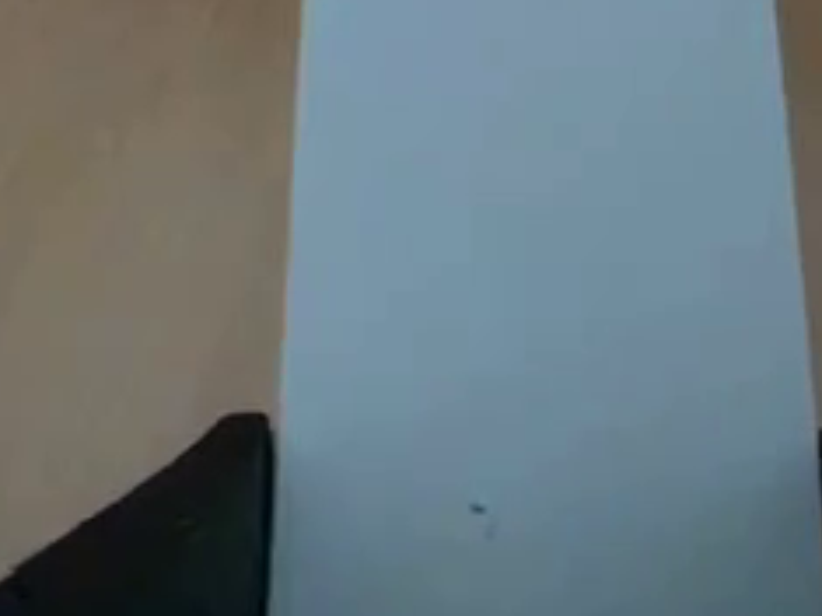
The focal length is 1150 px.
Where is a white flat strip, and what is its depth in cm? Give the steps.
Location: (540, 246)
Endpoints: (288, 325), (806, 325)
Span in the image = 806 - 288 = 518 px
Actual span: about 4.8 cm
Depth = focal length * actual span / span in the image = 1150 * 4.8 / 518 = 10.7 cm
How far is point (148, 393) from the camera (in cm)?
11.0
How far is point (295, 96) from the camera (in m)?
0.12
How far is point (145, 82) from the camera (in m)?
0.12
